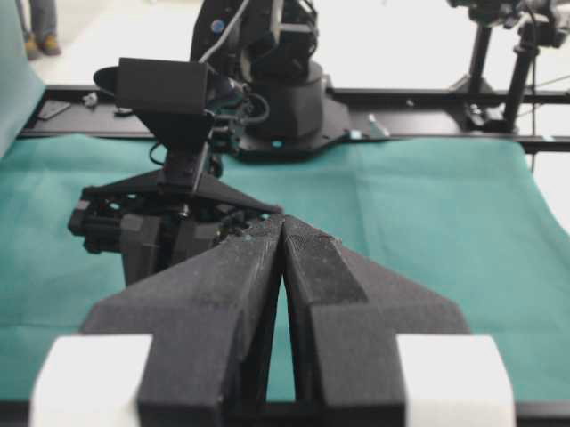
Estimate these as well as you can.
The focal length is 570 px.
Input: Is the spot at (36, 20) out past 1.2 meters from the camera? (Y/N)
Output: Y
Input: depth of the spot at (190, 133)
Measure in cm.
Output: 33.2 centimeters
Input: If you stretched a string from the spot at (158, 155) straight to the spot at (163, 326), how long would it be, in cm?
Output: 61.1 centimeters
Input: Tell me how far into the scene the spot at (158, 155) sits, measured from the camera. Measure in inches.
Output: 25.6 inches
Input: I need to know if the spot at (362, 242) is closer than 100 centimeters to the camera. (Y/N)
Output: Y
